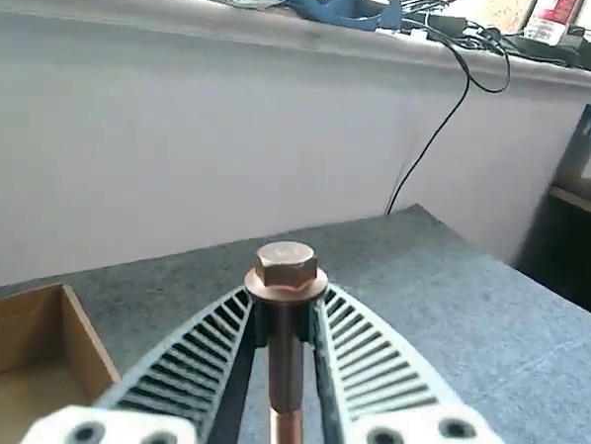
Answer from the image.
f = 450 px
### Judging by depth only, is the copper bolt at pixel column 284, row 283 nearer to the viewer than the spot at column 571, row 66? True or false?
True

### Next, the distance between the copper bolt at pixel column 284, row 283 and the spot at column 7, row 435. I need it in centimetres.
Roughly 28.1 centimetres

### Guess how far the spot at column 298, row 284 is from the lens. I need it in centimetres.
Roughly 11.7 centimetres

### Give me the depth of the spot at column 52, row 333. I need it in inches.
Roughly 13.1 inches

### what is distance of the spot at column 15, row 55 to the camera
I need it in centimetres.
Roughly 33.0 centimetres

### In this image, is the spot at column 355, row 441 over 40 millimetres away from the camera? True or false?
True

